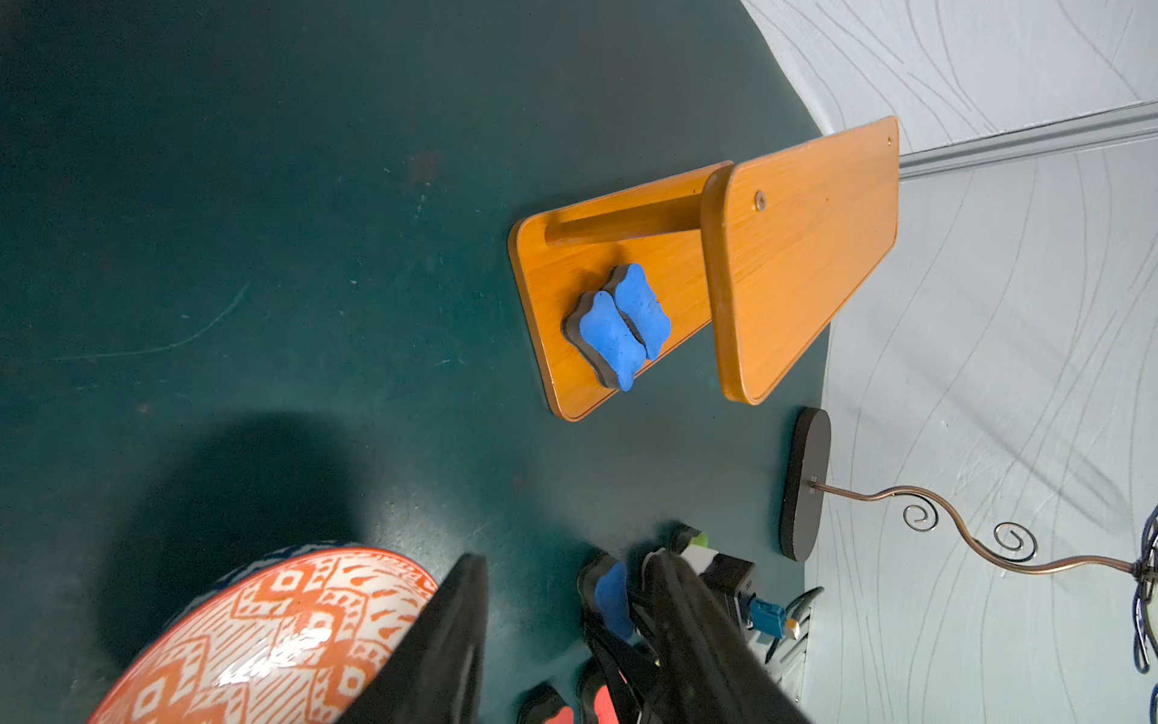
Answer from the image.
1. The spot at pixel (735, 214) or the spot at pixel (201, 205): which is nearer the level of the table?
spot at pixel (201, 205)
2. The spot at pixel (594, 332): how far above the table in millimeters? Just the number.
28
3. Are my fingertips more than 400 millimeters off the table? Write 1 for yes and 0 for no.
0.
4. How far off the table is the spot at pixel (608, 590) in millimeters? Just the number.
16
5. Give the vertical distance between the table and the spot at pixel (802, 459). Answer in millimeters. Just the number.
17
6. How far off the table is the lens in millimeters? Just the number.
215
